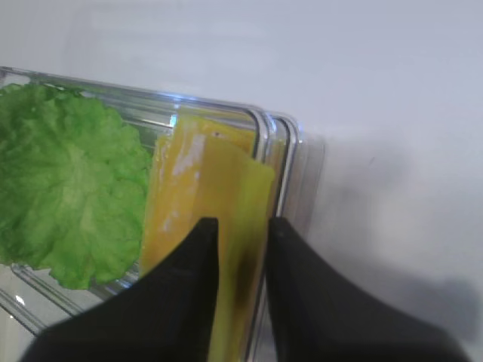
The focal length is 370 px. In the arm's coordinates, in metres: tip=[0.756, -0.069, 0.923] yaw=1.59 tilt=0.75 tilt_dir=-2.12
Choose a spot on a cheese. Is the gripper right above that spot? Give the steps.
Cheese: pixel (226, 204)
Spot straight below the gripper: (258, 265)
Error right in the image ≈ -0.014 m
Error up in the image ≈ 0.020 m
Image right, in the arm's axes = (cos(yaw), sin(yaw)) = (cos(1.59), sin(1.59)) = (-0.019, 1.000)
Image up, in the arm's axes = (-sin(yaw), cos(yaw)) = (-1.000, -0.019)
Move = error right × image right + error up × image up = -0.014 × (-0.019, 1.000) + 0.020 × (-1.000, -0.019) = (-0.020, -0.014) m
New position = tip + move = (0.756, -0.069) + (-0.020, -0.014) = (0.736, -0.083) m
Distance to move = √((-0.020)² + (-0.014)²) = 0.024 m
Lined up (within 0.02 m)? 0.024 ≥ 0.02, so no
